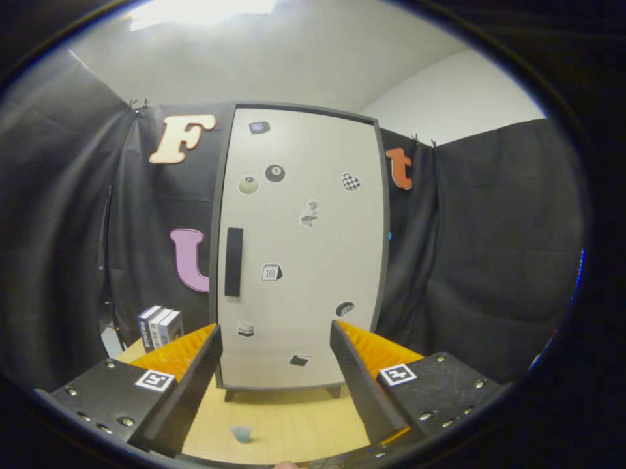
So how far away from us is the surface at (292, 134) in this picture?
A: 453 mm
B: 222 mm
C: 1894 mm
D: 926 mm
A
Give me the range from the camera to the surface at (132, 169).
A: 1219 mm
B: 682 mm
B
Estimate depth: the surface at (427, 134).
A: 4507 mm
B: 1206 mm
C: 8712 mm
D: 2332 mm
B
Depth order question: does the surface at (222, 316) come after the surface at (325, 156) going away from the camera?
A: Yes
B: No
B
